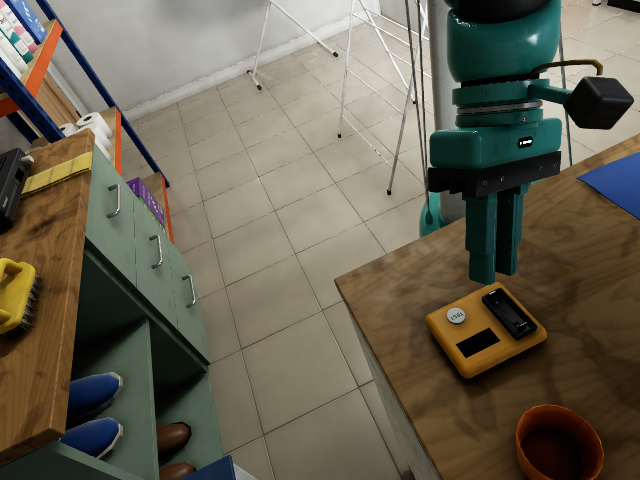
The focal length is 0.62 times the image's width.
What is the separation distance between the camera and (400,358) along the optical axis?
1.652 ft

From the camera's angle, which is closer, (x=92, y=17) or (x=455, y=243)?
(x=455, y=243)

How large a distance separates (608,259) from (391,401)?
0.347 meters

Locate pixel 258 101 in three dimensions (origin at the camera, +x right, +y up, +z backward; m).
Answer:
(-0.435, 0.980, -2.870)

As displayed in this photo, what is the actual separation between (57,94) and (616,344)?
3.171 meters

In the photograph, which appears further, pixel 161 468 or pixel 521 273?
pixel 161 468

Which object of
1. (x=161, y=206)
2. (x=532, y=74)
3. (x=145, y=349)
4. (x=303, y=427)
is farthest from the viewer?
(x=161, y=206)

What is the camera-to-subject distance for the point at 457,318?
0.488 m

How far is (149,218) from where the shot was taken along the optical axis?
1.436 m

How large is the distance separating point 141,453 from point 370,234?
116.1 cm

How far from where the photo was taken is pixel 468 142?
0.943 ft

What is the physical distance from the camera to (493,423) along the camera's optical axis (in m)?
0.429

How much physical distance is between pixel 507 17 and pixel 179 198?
221.7cm

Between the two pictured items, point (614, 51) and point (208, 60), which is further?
point (208, 60)

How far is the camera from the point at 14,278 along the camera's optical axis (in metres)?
0.730

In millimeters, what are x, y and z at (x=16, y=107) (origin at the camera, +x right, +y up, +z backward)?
(-861, 376, -1151)

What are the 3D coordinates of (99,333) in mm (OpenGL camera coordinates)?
(-587, -249, -1080)

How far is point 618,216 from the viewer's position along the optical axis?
0.561 m

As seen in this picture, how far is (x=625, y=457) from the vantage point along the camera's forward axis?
15.03 inches

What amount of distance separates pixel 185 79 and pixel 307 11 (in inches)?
42.93

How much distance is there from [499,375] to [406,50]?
9.200 ft

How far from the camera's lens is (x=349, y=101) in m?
2.541

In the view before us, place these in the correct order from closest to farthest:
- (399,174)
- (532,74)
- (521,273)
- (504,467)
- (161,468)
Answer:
1. (532,74)
2. (504,467)
3. (521,273)
4. (161,468)
5. (399,174)
